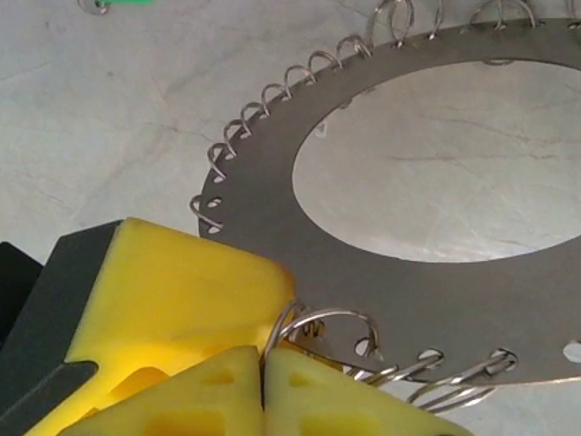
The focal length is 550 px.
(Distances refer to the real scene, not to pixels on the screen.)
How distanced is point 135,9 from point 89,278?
0.208 metres

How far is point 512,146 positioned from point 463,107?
0.072 ft

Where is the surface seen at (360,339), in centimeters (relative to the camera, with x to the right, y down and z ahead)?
(1.4, 2.5, 11.5)

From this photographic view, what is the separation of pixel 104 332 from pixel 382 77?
0.156 meters

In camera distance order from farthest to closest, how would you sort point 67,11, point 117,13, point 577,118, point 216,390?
point 67,11, point 117,13, point 577,118, point 216,390

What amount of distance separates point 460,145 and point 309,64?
0.069 m

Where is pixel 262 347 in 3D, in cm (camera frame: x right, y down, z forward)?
(-0.5, 2.3, 9.8)

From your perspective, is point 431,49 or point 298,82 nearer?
point 431,49

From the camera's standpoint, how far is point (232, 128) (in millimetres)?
262

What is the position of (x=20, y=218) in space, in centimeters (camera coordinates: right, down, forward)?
(-20.5, 0.1, 40.1)

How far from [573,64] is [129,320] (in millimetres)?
158

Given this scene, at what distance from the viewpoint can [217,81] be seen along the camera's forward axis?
259mm

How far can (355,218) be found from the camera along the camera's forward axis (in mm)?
244

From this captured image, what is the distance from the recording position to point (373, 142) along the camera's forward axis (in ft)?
0.744

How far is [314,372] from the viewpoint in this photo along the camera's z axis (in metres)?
0.083

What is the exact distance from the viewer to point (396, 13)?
20.3cm

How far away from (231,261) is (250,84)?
15.9 cm

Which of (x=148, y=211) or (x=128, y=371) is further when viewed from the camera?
(x=148, y=211)

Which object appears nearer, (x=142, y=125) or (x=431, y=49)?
(x=431, y=49)

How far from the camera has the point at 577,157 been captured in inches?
7.44

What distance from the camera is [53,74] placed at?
1.067ft

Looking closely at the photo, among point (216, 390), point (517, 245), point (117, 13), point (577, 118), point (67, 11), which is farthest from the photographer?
point (67, 11)

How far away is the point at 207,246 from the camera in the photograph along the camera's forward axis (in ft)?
0.357
